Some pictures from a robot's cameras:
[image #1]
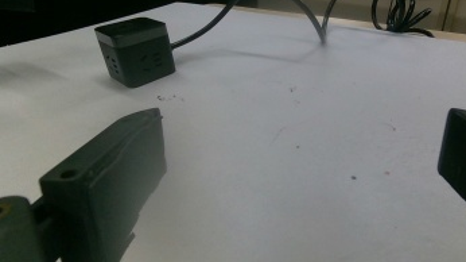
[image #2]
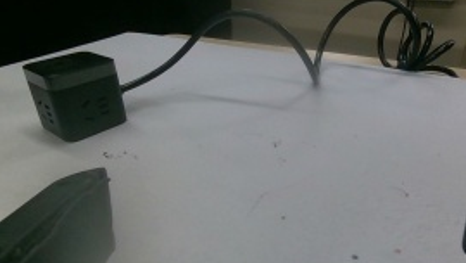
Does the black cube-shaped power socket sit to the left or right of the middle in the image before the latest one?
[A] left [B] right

A

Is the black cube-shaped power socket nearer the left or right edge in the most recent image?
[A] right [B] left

B

